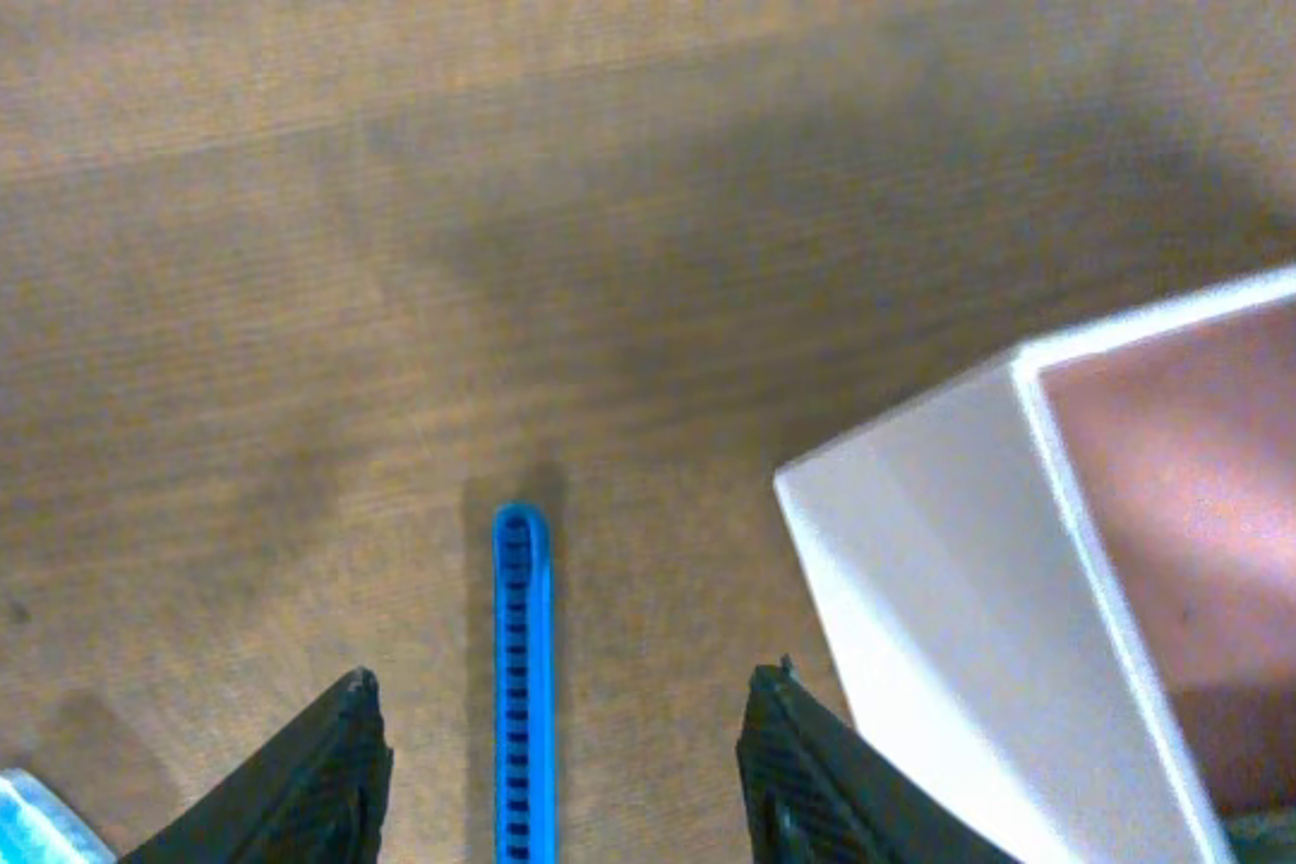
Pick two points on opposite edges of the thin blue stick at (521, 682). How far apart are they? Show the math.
Real span ≈ 1.3 cm
Endpoints: (495, 683), (555, 682)
Span in the image = √((555 − 495)² + (683 − 682)²) = 60 px
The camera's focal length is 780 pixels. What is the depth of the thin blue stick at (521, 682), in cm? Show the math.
Depth = focal length × real span ÷ span in the image = 780 × 1.3 ÷ 60 = 16.9 cm
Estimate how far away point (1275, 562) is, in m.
0.19
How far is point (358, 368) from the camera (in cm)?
18.9
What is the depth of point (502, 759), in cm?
16.6
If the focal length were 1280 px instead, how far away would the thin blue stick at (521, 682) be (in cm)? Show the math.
Depth = focal length × real span ÷ span in the image = 1280 × 1.3 ÷ 60 = 27.7 cm
